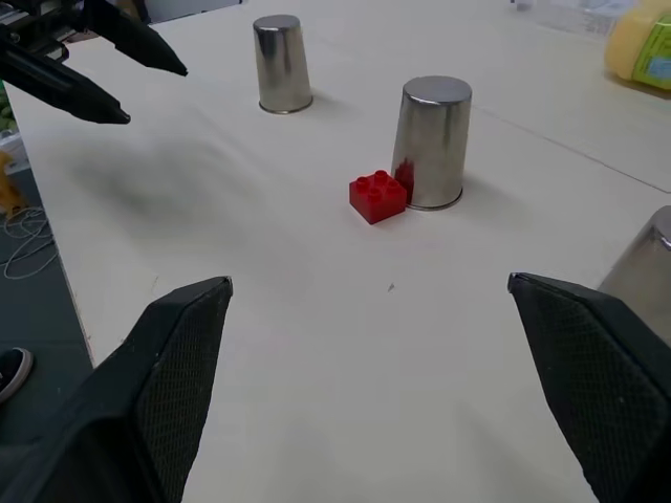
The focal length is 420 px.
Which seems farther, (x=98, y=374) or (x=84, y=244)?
(x=84, y=244)

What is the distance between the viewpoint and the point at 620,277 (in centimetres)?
18.8

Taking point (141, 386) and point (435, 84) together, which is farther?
point (435, 84)

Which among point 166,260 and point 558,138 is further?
point 558,138

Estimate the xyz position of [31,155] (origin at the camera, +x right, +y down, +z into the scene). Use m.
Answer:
(-0.271, -0.086, 0.374)

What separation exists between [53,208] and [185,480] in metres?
0.317

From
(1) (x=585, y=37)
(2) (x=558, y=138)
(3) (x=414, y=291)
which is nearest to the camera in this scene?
(3) (x=414, y=291)

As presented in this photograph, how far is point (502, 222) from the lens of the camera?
0.279 meters

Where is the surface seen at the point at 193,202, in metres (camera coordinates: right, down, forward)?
(-0.102, -0.035, 0.311)

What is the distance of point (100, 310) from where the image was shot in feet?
0.793

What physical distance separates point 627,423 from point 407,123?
234 mm

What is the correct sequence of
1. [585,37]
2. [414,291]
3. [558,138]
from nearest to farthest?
[414,291], [558,138], [585,37]

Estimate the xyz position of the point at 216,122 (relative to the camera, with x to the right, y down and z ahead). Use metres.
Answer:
(-0.110, -0.124, 0.400)

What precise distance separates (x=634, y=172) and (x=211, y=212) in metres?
0.321

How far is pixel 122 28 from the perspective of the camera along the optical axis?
28.7cm

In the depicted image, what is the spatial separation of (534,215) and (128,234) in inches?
11.06

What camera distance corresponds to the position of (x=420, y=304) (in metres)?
0.231

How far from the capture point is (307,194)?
311 millimetres

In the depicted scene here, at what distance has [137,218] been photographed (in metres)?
0.301

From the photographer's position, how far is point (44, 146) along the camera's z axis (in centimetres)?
38.4

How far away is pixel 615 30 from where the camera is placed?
40.3cm

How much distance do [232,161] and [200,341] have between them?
0.953 feet

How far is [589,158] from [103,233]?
377 millimetres
